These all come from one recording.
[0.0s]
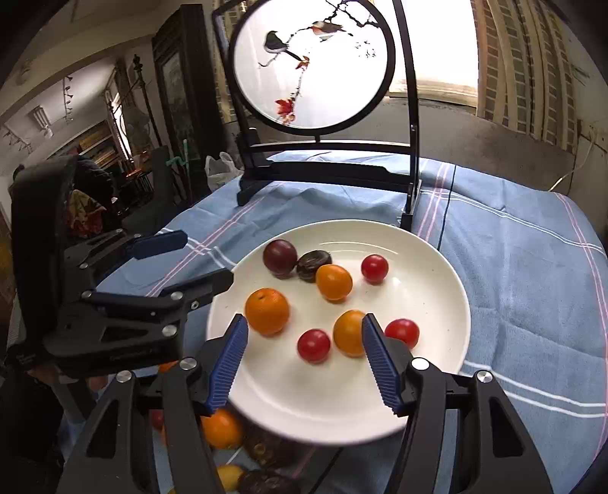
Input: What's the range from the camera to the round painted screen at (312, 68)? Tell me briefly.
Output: Maybe 0.287 m.
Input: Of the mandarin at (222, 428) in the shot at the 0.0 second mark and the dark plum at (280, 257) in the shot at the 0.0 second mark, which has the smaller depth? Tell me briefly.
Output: The mandarin is the nearer one.
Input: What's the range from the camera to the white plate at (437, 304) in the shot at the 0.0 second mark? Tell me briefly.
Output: Estimated at 0.207 m.
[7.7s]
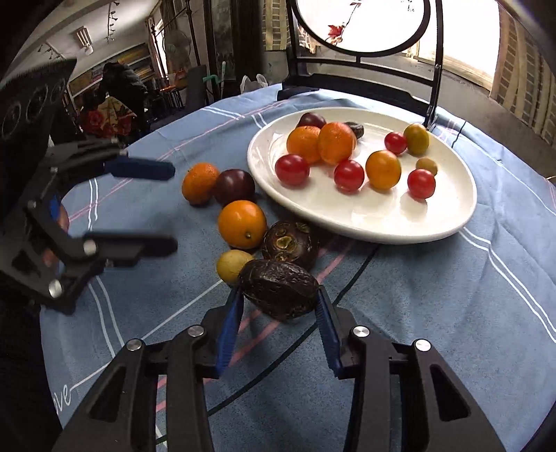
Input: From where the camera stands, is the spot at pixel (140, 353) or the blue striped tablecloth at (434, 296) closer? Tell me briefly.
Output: I'd say the spot at pixel (140, 353).
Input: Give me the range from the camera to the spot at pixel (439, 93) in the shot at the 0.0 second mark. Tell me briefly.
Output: Its depth is about 0.648 m.
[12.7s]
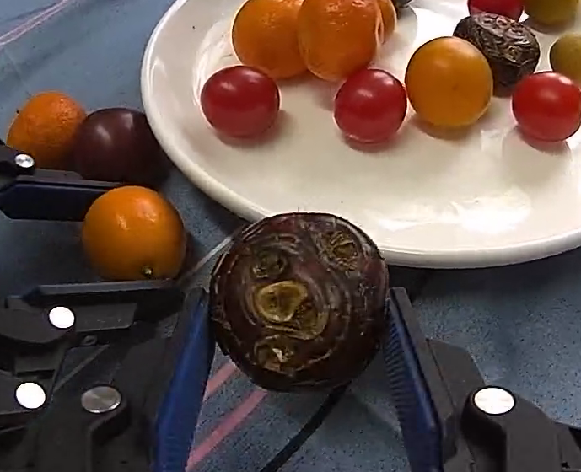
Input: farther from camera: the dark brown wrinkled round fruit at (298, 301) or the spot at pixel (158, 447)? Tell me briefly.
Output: Farther: the dark brown wrinkled round fruit at (298, 301)
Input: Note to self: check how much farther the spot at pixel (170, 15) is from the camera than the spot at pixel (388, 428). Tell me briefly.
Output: by 0.096 m
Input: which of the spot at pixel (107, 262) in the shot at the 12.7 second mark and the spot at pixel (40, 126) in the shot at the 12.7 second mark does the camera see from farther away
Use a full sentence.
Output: The spot at pixel (40, 126) in the shot at the 12.7 second mark is more distant.
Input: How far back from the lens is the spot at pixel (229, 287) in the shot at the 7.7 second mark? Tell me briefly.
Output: Maybe 0.150 m.
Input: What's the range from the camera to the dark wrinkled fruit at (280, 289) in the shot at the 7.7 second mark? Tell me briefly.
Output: It's about 0.108 m away.
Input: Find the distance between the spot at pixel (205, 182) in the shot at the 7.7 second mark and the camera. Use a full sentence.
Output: The spot at pixel (205, 182) in the shot at the 7.7 second mark sits about 0.192 m away.
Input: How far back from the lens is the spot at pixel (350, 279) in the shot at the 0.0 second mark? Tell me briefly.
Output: That's 0.235 m.
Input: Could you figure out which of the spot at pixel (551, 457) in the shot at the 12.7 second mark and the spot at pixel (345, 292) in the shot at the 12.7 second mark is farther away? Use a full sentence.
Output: It would be the spot at pixel (345, 292) in the shot at the 12.7 second mark.
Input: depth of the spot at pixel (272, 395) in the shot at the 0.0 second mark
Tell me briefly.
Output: Looks like 0.176 m.
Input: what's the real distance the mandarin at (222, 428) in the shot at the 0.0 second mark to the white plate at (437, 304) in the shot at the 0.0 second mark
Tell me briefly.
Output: I get 0.226 m.
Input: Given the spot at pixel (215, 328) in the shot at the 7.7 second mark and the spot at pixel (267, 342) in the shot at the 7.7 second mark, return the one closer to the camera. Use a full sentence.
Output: The spot at pixel (215, 328) in the shot at the 7.7 second mark sits closer.
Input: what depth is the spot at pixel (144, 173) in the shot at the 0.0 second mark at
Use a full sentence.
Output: The spot at pixel (144, 173) in the shot at the 0.0 second mark sits about 2.301 m away.
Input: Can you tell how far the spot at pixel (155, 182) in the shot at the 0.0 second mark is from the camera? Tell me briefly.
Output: 1.736 m, roughly.
